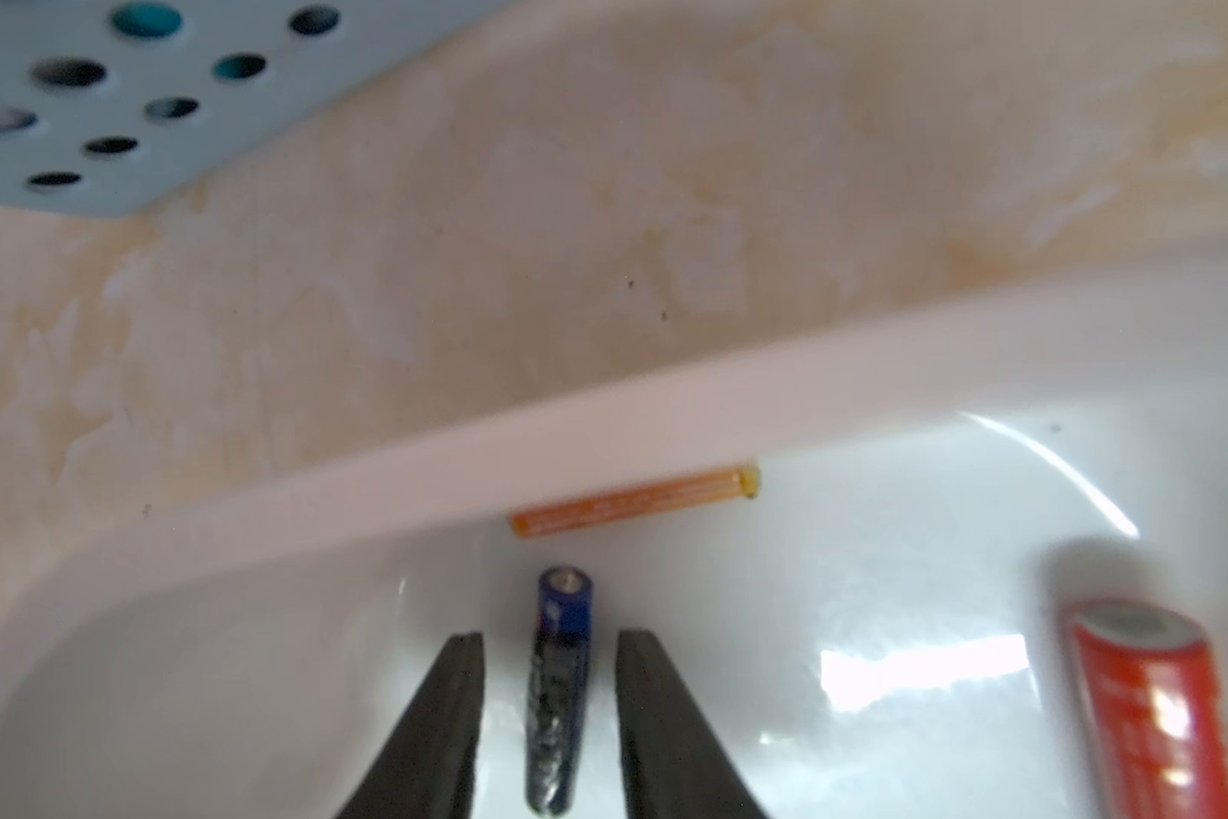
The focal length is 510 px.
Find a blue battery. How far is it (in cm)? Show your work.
Position in the image: (559, 679)
Edges: (528, 689), (587, 695)
Span in pixels = sqrt((587 - 528)^2 + (695 - 689)^2) = 59 px
True span: about 1.1 cm
Distance from the camera = focal length * true span / span in pixels = 510 * 1.1 / 59 = 9.5 cm
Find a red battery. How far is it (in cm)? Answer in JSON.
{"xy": [1148, 709], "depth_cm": 7.2}
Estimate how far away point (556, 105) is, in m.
0.094
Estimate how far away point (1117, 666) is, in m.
0.074
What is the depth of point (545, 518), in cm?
9.7
